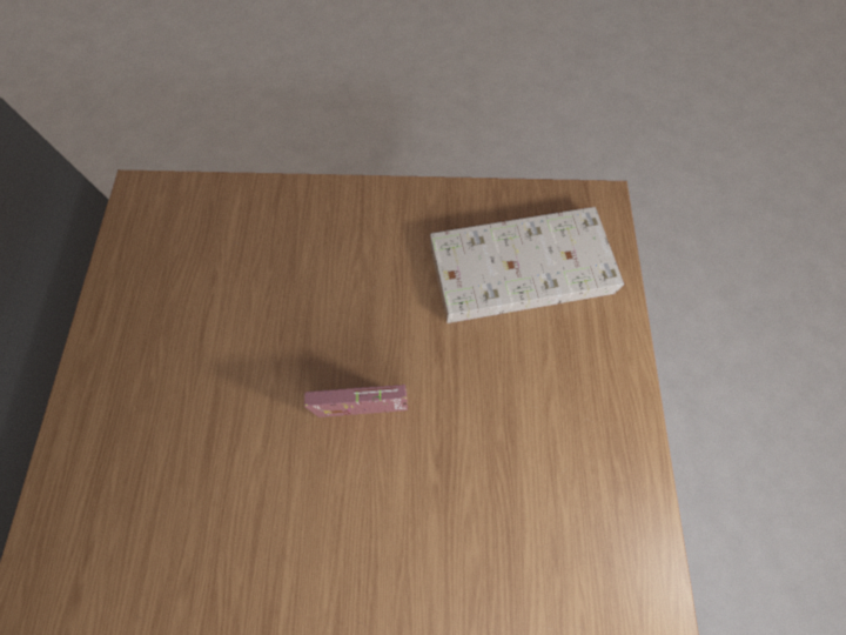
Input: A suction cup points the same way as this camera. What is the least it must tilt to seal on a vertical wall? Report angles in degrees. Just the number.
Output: 70
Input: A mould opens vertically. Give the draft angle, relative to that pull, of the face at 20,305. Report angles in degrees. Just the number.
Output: 0
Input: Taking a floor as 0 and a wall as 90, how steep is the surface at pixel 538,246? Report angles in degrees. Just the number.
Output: 0
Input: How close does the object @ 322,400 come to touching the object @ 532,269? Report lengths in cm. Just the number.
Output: 12.3
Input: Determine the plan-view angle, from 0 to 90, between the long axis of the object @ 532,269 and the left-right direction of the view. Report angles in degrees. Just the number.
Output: 11
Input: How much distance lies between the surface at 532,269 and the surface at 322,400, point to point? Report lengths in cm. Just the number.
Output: 34.6
